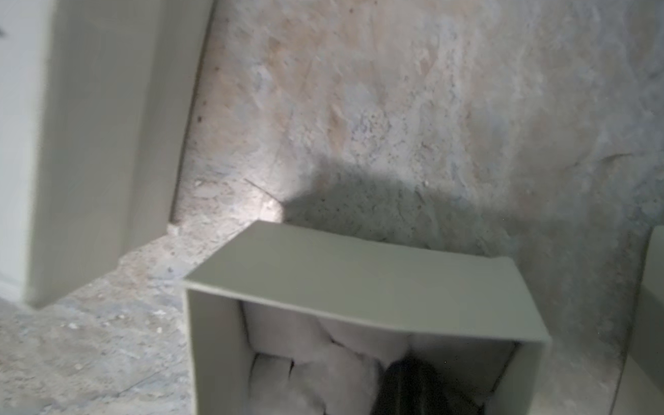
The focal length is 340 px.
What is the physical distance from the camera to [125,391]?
143 mm

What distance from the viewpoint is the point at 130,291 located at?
0.425 ft

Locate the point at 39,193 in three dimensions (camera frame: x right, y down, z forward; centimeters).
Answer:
(-5.1, -0.3, 7.5)

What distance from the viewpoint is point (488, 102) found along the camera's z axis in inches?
3.16

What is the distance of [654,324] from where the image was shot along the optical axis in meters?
0.075

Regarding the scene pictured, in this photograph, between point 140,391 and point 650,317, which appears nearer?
point 650,317

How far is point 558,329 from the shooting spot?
0.298ft

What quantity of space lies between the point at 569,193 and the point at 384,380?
0.215ft

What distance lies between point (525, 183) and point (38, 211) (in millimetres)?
104

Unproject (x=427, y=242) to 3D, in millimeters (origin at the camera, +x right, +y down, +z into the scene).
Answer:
(28, 9, 95)

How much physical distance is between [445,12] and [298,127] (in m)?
0.047

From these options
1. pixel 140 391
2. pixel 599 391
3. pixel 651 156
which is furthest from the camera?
pixel 140 391

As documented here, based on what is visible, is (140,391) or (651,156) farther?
(140,391)

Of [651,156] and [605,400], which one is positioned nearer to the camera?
[651,156]

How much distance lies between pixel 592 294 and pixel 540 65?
0.061m

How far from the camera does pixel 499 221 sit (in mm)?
87

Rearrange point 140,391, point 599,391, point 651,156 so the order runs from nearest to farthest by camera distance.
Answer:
point 651,156 → point 599,391 → point 140,391

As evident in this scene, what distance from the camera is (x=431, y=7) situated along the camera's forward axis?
79 millimetres

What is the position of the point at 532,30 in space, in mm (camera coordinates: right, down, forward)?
(48, -40, 73)

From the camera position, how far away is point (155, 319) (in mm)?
130

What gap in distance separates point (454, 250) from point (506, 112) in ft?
0.124

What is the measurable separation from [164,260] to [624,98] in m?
0.138

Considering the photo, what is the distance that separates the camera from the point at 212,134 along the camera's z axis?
105 millimetres
